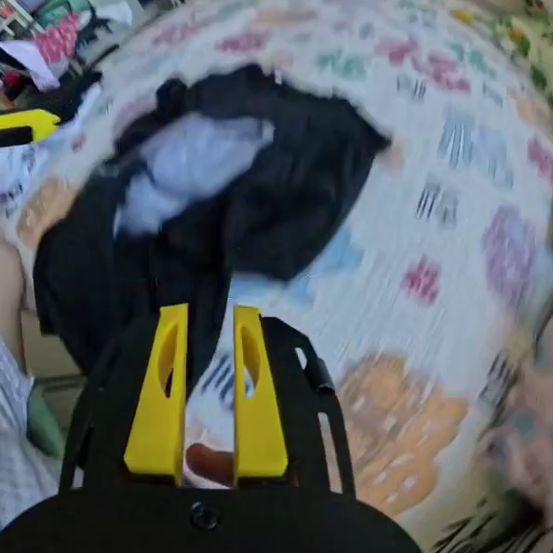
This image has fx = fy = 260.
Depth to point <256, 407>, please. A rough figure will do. 7 cm
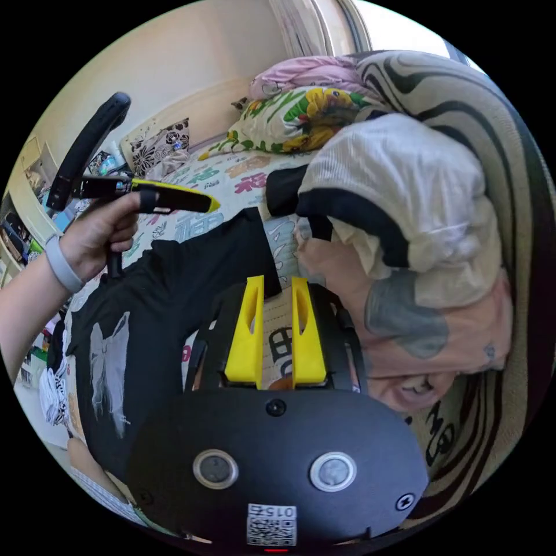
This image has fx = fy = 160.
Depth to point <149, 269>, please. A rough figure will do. 30 cm
